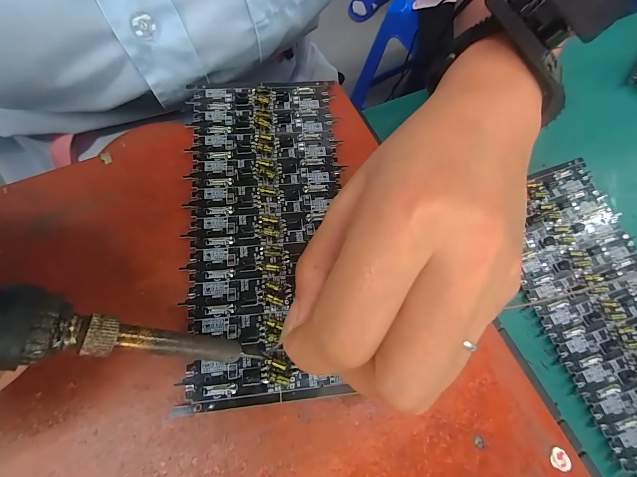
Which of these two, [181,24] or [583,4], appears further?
[181,24]

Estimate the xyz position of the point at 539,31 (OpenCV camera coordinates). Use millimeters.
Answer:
(94, -88, 137)

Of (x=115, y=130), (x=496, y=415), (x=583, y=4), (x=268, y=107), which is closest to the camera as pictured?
(x=583, y=4)

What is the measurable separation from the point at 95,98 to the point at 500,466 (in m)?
0.27

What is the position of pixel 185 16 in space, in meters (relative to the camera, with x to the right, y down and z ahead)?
(-0.068, -0.114, 0.165)

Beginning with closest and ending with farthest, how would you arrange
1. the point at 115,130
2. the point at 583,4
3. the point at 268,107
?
1. the point at 583,4
2. the point at 268,107
3. the point at 115,130

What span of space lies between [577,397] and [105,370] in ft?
0.76

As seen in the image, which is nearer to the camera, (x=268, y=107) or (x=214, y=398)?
(x=214, y=398)

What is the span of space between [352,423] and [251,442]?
4.1 centimetres

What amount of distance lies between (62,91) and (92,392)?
158mm

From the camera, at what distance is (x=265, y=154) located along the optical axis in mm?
170

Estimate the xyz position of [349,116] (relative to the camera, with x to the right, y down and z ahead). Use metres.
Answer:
(0.018, -0.070, 0.186)

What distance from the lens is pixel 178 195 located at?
0.16 m

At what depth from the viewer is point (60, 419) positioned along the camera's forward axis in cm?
12.3

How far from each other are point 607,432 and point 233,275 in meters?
0.20

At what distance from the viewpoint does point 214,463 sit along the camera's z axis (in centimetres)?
12.3

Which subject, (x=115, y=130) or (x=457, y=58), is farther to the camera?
(x=115, y=130)

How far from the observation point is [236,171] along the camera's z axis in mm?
165

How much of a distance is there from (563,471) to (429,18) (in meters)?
0.69

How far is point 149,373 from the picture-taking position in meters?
0.13

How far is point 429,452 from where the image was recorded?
129mm

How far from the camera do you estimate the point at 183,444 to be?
12.4 centimetres

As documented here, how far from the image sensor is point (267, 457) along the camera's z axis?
0.12m
